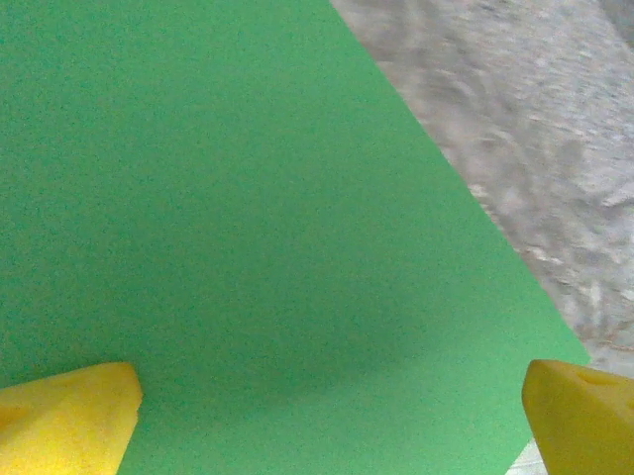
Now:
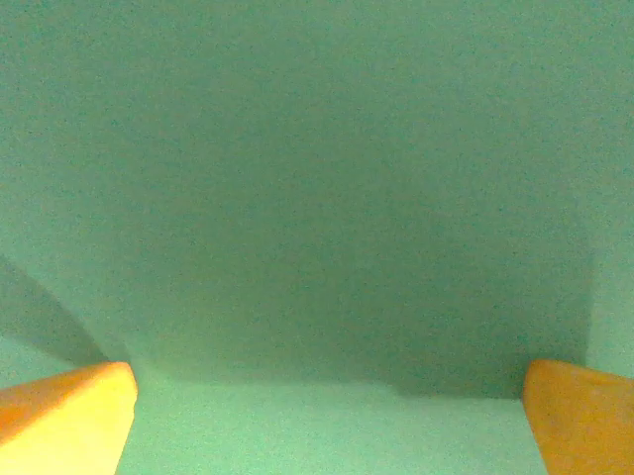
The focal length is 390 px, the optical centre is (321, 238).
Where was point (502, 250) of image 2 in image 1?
[484, 356]
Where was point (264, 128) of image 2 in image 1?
[323, 317]
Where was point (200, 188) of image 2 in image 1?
[280, 373]
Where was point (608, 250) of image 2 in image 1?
[539, 338]
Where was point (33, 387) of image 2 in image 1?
on the gripper
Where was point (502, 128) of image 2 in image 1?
[469, 280]
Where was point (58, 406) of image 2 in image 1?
on the gripper
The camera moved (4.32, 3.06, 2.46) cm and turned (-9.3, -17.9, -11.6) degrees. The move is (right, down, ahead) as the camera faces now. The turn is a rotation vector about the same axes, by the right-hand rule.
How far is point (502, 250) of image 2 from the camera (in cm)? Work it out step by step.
Same point in image 1: (484, 356)
Lens distortion: small
Corrected for the turn = (484, 356) rotated by (9.3, 17.9, 11.6) degrees = (614, 353)
Parallax in x = 614 − 502 = 112 px
Pixels from centre = 614 − 321 = 293 px
Depth = (focal length × move right − pixels from centre × move ahead) ÷ parallax = (390 × 4.32 − 293 × 2.46) ÷ 112 = (1684.8 − 720.78) ÷ 112 = 964.02 ÷ 112 = 8.6 cm
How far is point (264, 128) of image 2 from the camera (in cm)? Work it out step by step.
Same point in image 1: (323, 317)
Lens distortion: small
Corrected for the turn = (323, 317) rotated by (9.3, 17.9, 11.6) degrees = (437, 266)
Parallax in x = 437 − 264 = 173 px
Pixels from centre = 437 − 321 = 116 px
Depth = (focal length × move right − pixels from centre × move ahead) ÷ parallax = (390 × 4.32 − 116 × 2.46) ÷ 173 = (1684.8 − 285.36) ÷ 173 = 1399.44 ÷ 173 = 8.1 cm
